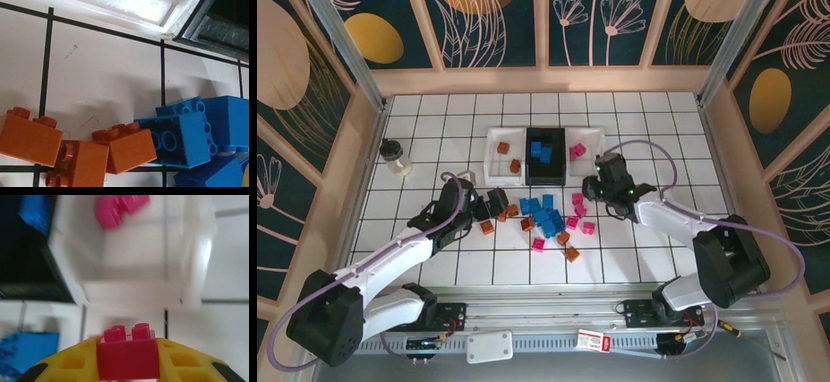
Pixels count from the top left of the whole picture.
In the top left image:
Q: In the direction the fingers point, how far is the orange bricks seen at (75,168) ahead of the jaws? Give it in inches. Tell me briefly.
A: Approximately 1.8 in.
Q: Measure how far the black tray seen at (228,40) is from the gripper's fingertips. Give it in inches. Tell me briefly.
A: Around 7.3 in to the black tray seen at (228,40).
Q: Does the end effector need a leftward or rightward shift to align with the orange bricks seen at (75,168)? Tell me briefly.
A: Left for the orange bricks seen at (75,168).
